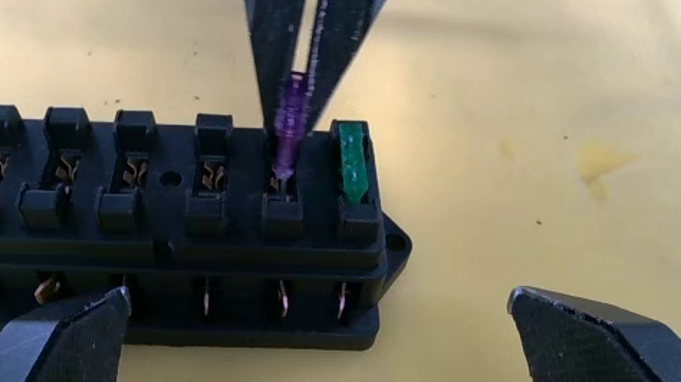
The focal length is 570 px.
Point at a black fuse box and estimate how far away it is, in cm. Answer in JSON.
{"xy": [66, 204], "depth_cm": 11.6}
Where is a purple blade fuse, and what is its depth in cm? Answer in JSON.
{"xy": [292, 101], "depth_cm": 10.6}
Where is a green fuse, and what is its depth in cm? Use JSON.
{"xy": [349, 129], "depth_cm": 12.3}
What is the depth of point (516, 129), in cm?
17.5
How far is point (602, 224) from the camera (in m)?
0.154
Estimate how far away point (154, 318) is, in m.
0.126
